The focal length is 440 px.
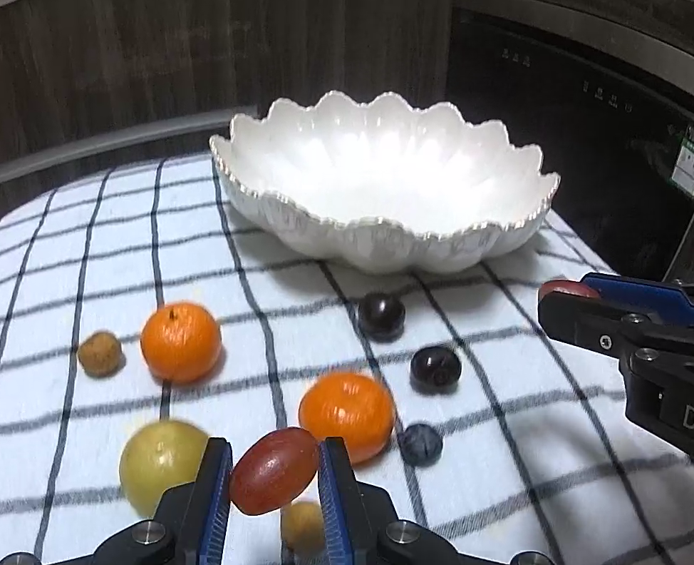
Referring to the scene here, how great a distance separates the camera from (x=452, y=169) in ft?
1.40

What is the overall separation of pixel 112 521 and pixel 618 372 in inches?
12.23

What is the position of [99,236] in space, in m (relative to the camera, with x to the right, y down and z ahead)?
(-0.213, -0.046, 0.337)

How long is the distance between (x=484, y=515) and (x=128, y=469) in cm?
16.2

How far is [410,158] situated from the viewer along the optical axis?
447 millimetres

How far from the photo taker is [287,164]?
415mm

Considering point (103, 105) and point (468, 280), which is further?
point (103, 105)

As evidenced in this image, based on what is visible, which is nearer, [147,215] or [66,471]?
[66,471]

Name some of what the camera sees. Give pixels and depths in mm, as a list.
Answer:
- checked cloth (30, 297): 271 mm

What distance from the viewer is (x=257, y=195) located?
0.27m

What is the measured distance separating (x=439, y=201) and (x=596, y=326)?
0.918ft

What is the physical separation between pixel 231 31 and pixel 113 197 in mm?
479

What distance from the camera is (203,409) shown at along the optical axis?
0.711 ft

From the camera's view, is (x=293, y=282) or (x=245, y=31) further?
(x=245, y=31)

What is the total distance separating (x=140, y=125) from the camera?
72.4 centimetres

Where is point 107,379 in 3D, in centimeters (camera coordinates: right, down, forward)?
(-13.9, 5.5, 22.3)

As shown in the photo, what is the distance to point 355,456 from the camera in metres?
0.18

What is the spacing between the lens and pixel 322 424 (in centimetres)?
18.4
